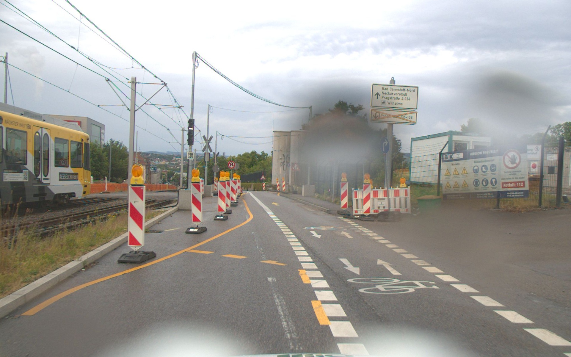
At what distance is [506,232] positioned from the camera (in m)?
12.1

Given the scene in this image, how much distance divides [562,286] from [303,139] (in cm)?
6643

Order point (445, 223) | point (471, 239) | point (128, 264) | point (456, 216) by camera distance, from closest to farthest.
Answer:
point (128, 264), point (471, 239), point (445, 223), point (456, 216)

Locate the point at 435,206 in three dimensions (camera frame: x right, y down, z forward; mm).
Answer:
(5360, 1064, 17711)

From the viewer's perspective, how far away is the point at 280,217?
59.1 ft

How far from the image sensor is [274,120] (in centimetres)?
7694

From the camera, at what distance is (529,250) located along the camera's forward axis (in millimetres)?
9739

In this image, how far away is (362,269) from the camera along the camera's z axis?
7956 millimetres

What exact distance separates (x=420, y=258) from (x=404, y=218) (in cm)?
817

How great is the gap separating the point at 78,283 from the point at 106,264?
137cm

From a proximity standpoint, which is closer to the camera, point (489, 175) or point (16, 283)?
point (16, 283)

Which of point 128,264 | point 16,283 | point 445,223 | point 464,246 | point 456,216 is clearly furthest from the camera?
point 456,216

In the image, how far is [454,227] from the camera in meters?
13.8

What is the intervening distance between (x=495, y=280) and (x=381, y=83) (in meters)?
12.8

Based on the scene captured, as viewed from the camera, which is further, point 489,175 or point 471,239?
point 489,175

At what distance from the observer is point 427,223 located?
15.2 m

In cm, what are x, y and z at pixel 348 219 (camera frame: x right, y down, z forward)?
(207, 149, 1716)

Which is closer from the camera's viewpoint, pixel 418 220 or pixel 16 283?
pixel 16 283

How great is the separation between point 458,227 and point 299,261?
6.84 metres

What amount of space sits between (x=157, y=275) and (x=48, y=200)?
15.0 m

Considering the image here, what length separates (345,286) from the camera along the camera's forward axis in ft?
22.1

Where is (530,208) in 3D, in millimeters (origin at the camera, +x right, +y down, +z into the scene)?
(7556, 989, 15096)

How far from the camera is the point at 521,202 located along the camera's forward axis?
15757mm
